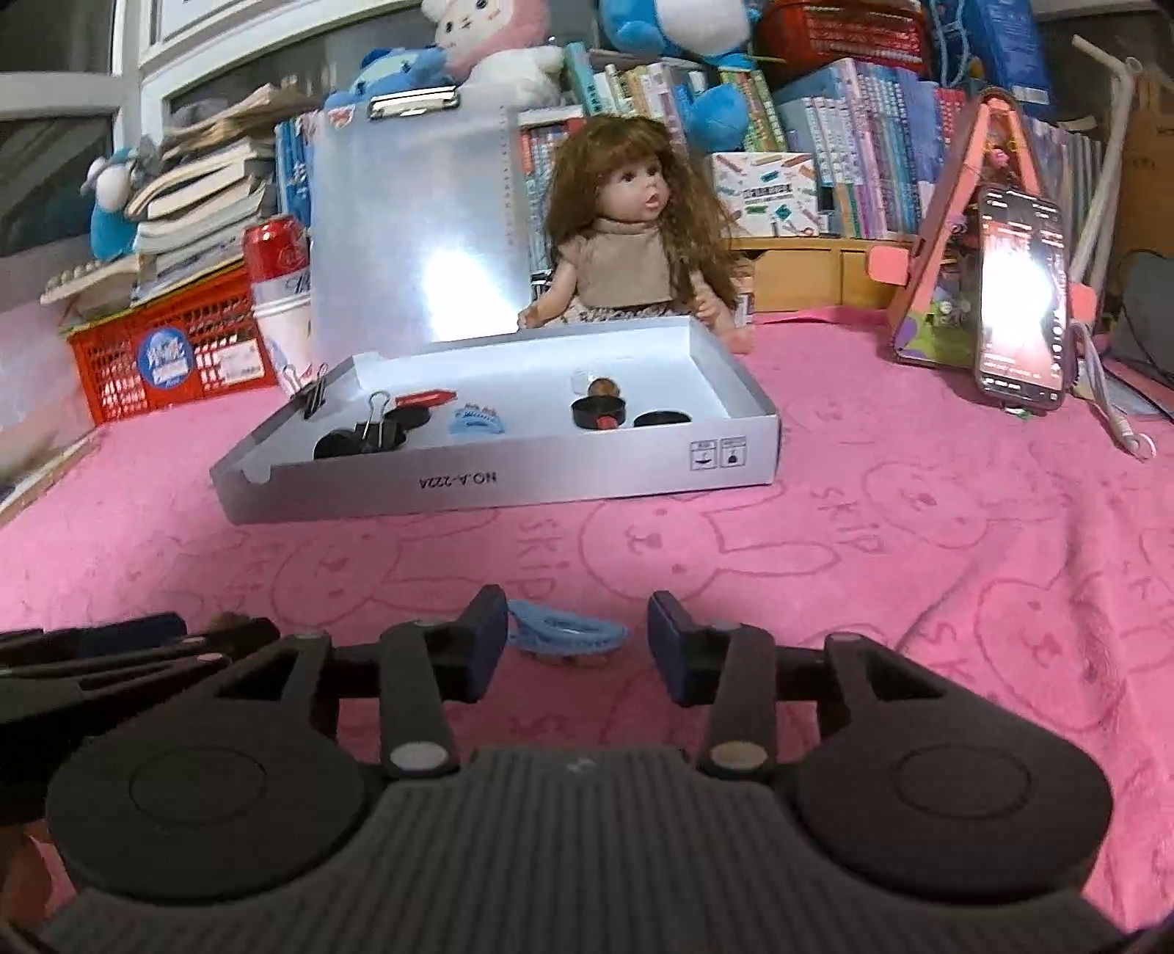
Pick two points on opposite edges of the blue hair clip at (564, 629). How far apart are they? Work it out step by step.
True span ≈ 1.7 cm
Edges: (557, 661), (569, 611)
Apparent span = √((569 − 557)² + (661 − 611)²) = 51 px
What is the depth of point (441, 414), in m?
0.377
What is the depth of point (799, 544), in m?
0.213
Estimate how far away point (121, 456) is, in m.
0.406
